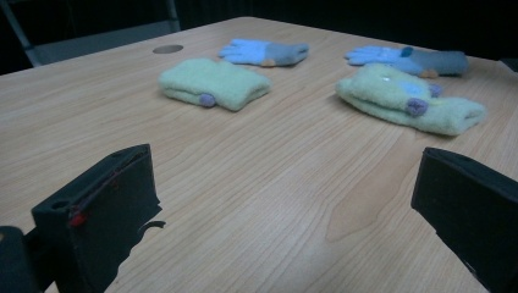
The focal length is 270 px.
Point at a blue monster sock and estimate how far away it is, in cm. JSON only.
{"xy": [262, 53], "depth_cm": 36.5}
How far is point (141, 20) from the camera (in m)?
1.608
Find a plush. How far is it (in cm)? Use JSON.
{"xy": [385, 92], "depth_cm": 23.1}
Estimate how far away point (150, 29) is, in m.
1.596
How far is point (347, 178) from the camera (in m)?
0.181
